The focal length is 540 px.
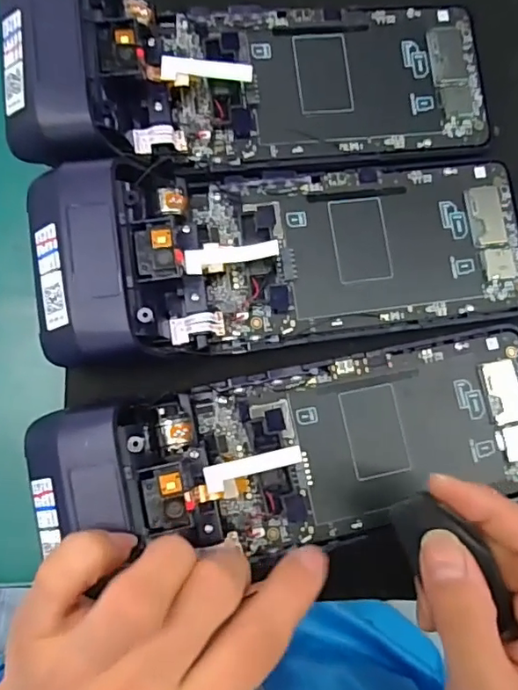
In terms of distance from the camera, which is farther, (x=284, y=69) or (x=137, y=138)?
(x=284, y=69)

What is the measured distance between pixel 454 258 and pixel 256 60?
0.135 metres

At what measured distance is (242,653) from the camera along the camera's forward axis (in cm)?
16.9

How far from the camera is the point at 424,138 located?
26.7 centimetres

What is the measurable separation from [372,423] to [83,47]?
7.79 inches

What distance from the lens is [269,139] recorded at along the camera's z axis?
25.9cm

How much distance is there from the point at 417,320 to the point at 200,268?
10.4cm

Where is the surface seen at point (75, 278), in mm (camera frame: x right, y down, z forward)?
(-69, -25, 203)

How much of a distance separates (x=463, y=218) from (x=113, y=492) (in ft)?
0.664

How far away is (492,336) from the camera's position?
0.260m

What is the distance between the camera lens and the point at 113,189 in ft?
0.691

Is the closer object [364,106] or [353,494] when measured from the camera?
[353,494]

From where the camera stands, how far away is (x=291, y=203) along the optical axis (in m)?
0.256

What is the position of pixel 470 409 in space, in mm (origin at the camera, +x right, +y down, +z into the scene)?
(98, 30, 252)

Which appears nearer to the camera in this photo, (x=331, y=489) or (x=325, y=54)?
(x=331, y=489)

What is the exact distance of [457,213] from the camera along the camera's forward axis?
26.5 cm

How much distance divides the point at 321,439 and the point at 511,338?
0.342 feet

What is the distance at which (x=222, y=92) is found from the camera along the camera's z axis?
251mm

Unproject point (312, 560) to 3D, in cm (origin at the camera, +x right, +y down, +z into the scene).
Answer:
(1.9, 7.8, 19.5)

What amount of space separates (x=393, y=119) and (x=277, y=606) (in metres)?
0.223

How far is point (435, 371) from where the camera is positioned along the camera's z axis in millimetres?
253
